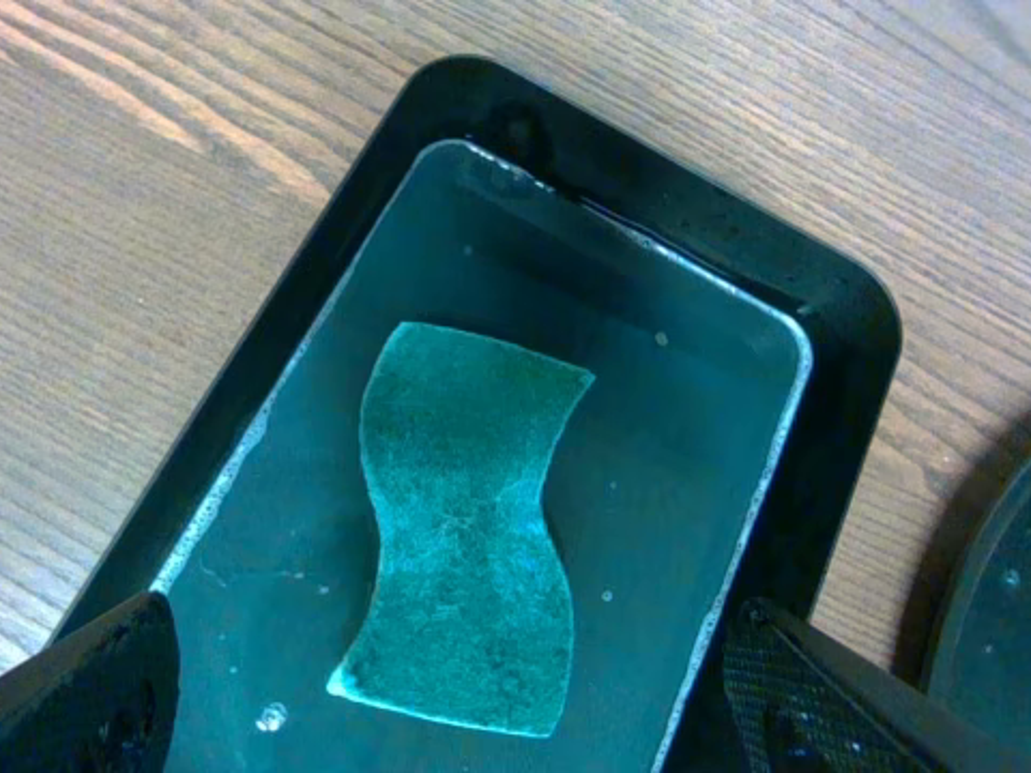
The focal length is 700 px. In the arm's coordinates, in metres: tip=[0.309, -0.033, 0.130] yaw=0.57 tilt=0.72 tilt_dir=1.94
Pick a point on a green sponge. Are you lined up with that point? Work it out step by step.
Green sponge: pixel (460, 535)
Where the gripper would land if lowered vertically: (384, 594)
Error right in the image: about 0.020 m
Error up in the image: about 0.017 m
Image right, in the arm's axes = (cos(yaw), sin(yaw)) = (cos(0.57), sin(0.57)) = (0.842, 0.540)
Image up, in the arm's axes = (-sin(yaw), cos(yaw)) = (-0.540, 0.842)
Move = error right * image right + error up * image up = 0.020 * (0.842, 0.540) + 0.017 * (-0.540, 0.842) = (0.008, 0.025) m
New position = tip + move = (0.309, -0.033) + (0.008, 0.025) = (0.317, -0.008) m
Length of the move = sqrt(0.008^2 + 0.025^2) = 0.026 m
Lined up (within 0.02 m)? 0.026 >= 0.02, so no
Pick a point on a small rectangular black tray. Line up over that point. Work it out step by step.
Small rectangular black tray: pixel (847, 323)
Where the gripper would land if lowered vertically: (384, 594)
Error right in the image: about 0.161 m
Error up in the image: about 0.093 m
Image right, in the arm's axes = (cos(yaw), sin(yaw)) = (cos(0.57), sin(0.57)) = (0.842, 0.540)
Image up, in the arm's axes = (-sin(yaw), cos(yaw)) = (-0.540, 0.842)
Move = error right * image right + error up * image up = 0.161 * (0.842, 0.540) + 0.093 * (-0.540, 0.842) = (0.085, 0.165) m
New position = tip + move = (0.309, -0.033) + (0.085, 0.165) = (0.394, 0.132) m
Length of the move = sqrt(0.085^2 + 0.165^2) = 0.186 m
Lined up to begin with (within 0.02 m)? 0.186 >= 0.02, so no
